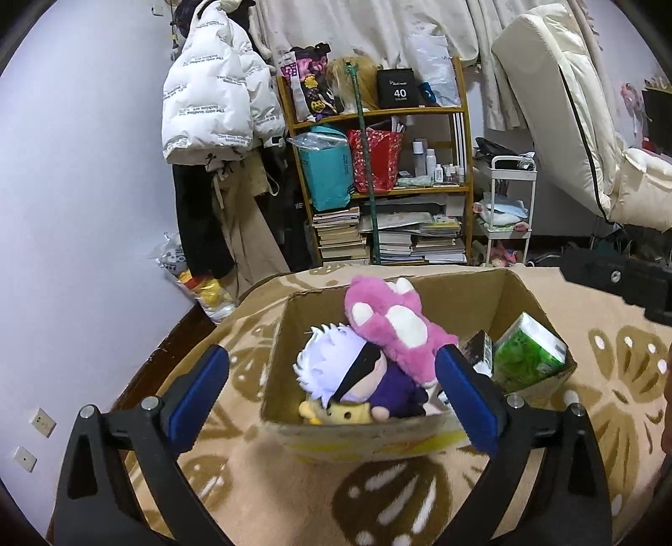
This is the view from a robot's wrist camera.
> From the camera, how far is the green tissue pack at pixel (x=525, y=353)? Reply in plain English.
The depth is 15.1 cm.
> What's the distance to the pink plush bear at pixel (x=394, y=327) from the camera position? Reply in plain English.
It's about 21.0 cm away.
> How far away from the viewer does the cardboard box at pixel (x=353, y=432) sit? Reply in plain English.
13.9 cm or so.
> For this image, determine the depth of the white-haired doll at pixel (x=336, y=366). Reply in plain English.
18.7 cm, roughly.
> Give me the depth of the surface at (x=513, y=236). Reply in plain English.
Approximately 80.6 cm.
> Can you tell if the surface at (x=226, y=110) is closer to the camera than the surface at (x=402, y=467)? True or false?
False.
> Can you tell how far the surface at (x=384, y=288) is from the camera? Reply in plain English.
22.7 cm.
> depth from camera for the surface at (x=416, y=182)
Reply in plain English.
Close to 96.7 cm.
